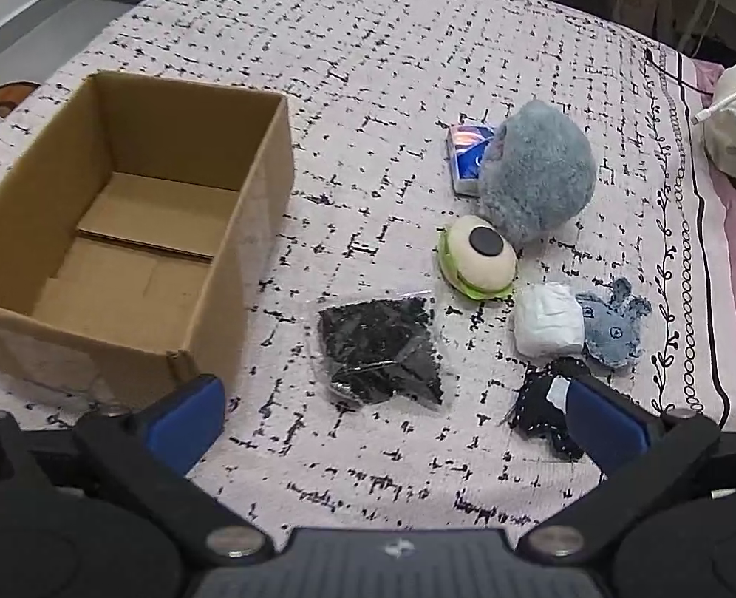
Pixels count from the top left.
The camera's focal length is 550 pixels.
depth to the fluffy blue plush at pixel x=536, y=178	335 millimeters
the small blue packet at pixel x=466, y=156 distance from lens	412 millimeters
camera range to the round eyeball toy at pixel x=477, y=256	344 millimeters
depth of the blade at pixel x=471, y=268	Not in this picture
